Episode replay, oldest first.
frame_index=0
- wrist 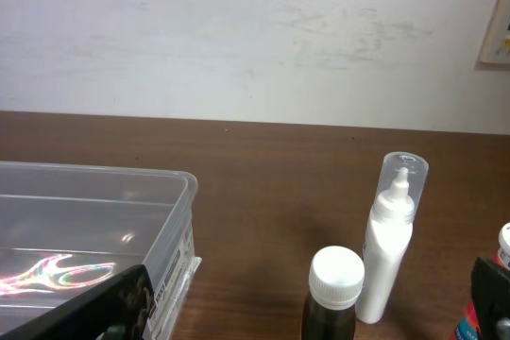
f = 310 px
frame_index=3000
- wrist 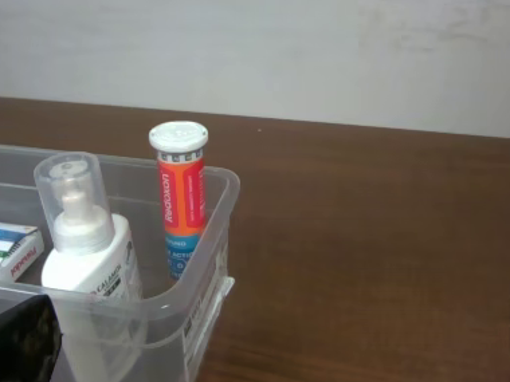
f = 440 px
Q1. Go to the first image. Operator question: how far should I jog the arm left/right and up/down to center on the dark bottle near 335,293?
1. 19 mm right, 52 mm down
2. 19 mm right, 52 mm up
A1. 1.

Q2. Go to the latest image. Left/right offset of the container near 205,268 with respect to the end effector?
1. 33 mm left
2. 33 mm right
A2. 1.

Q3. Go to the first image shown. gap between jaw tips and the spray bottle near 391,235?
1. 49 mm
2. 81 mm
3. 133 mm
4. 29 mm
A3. 3.

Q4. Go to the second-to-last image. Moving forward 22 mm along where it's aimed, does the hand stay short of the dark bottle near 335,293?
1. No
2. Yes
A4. 2.

